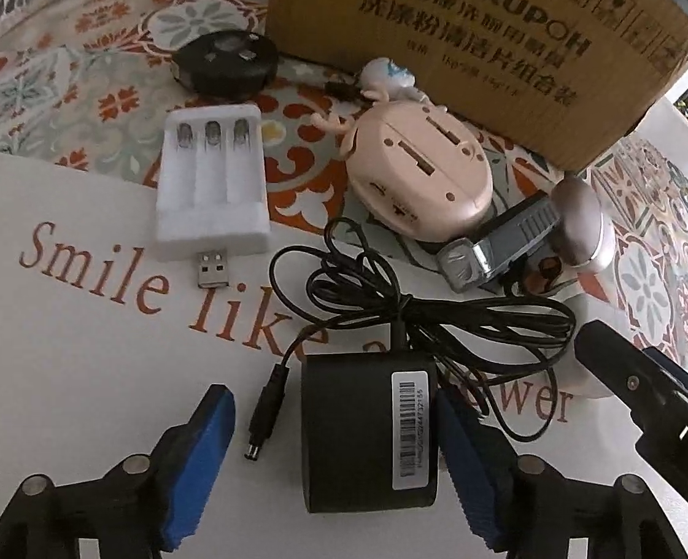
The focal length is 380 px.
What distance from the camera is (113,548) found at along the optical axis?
45 millimetres

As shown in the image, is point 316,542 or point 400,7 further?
point 400,7

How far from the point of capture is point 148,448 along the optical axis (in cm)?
11.3

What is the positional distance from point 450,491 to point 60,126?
268mm

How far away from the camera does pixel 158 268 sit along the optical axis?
14.1cm

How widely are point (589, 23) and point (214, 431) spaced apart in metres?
0.230

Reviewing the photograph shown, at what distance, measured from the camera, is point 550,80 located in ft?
0.538

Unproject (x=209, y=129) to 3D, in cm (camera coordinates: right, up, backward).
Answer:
(-6.3, 7.1, -16.0)

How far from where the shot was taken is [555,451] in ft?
0.487

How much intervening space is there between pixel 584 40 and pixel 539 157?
104mm

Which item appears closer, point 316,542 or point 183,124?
point 316,542

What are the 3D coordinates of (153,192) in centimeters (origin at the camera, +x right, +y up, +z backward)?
(-8.6, 4.0, -15.3)

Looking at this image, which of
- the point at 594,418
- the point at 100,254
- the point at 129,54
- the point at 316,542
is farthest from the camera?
the point at 129,54

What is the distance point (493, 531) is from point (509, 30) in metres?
0.205

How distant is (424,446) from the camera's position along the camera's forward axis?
0.348 feet

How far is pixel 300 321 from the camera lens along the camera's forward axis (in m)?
0.146

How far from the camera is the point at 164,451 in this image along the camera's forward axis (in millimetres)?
76

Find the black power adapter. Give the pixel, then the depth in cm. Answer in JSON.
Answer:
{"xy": [368, 430], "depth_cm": 10.6}
